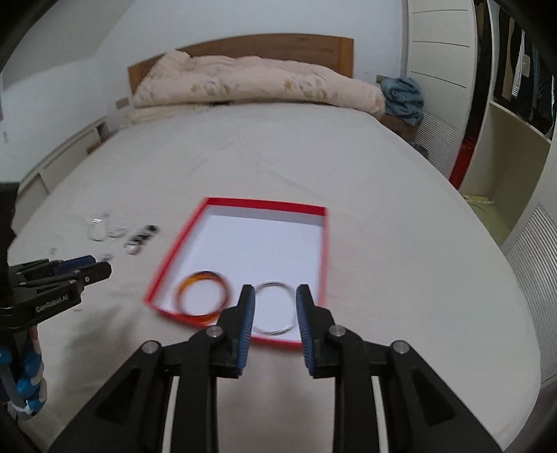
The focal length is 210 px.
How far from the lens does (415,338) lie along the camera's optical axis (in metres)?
0.20

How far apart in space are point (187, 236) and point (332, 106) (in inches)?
45.02

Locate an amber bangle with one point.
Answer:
(203, 299)

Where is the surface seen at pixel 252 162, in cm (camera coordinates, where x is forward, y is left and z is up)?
(51.7, 5.9, 18.4)

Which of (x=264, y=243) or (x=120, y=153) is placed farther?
(x=120, y=153)

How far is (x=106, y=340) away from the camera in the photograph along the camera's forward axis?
20.1cm

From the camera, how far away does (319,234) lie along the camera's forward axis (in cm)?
32.3

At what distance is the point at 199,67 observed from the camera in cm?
108.2

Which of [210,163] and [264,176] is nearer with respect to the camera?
[264,176]

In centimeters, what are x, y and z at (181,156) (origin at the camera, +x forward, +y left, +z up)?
(58.1, 29.0, 24.2)

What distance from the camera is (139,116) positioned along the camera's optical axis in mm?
1081

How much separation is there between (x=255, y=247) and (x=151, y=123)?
125.7 cm

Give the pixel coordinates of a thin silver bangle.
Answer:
(275, 308)

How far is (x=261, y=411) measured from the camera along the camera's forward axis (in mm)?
162

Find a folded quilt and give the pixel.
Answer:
[258, 84]

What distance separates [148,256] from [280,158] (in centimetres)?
39.2

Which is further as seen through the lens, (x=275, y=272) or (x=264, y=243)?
(x=264, y=243)

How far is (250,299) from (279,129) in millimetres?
739

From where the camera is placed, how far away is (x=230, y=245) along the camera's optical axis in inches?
12.42

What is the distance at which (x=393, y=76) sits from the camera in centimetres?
119.6
